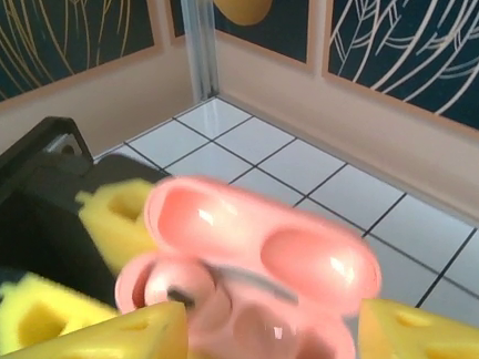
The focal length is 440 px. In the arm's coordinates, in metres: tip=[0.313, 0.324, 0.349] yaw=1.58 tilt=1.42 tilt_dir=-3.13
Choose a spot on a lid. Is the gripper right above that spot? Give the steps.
Lid: pixel (215, 223)
Where the gripper would land: (274, 355)
Offset right in the image ≈ -0.014 m
Offset up in the image ≈ 0.027 m
Image right, in the arm's axes = (cos(yaw), sin(yaw)) = (cos(1.58), sin(1.58)) = (-0.009, 1.000)
Image up, in the arm's axes = (-sin(yaw), cos(yaw)) = (-1.000, -0.009)
Move = offset right × image right + offset up × image up = -0.014 × (-0.009, 1.000) + 0.027 × (-1.000, -0.009) = (-0.027, -0.014) m
Target = tip + move = (0.313, 0.324) + (-0.027, -0.014) = (0.286, 0.310) m
Length of the move = √((-0.027)² + (-0.014)²) = 0.030 m
Lined up (within 0.02 m)? 0.030 ≥ 0.02, so no
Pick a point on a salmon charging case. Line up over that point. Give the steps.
Salmon charging case: pixel (267, 276)
Where the gripper would land: (274, 355)
Offset right in the image ≈ -0.001 m
Offset up in the image ≈ 0.016 m
Image right, in the arm's axes = (cos(yaw), sin(yaw)) = (cos(1.58), sin(1.58)) = (-0.009, 1.000)
Image up, in the arm's axes = (-sin(yaw), cos(yaw)) = (-1.000, -0.009)
Move = offset right × image right + offset up × image up = -0.001 × (-0.009, 1.000) + 0.016 × (-1.000, -0.009) = (-0.016, -0.001) m
Target = tip + move = (0.313, 0.324) + (-0.016, -0.001) = (0.297, 0.323) m
Length of the move = √((-0.016)² + (-0.001)²) = 0.016 m
Lined up already (within 0.02 m)? 0.016 < 0.02, so yes
